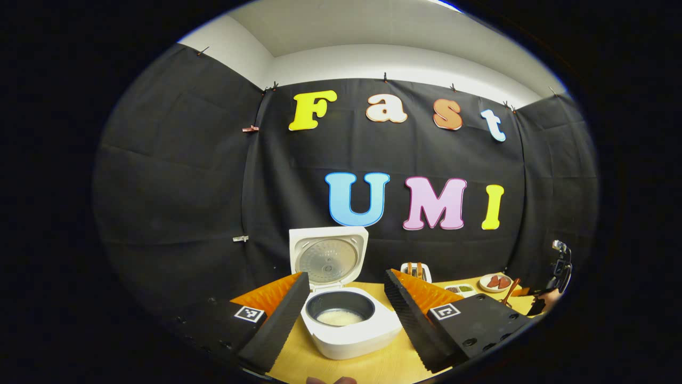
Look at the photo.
Of the surface at (277,301) and the surface at (332,147), the one sitting further away is the surface at (332,147).
The depth of the surface at (408,74) is 84.6 centimetres.
The camera depth at the surface at (398,234) is 82.9 centimetres.
The z-distance from the camera to the surface at (352,97) is 89.3 centimetres.
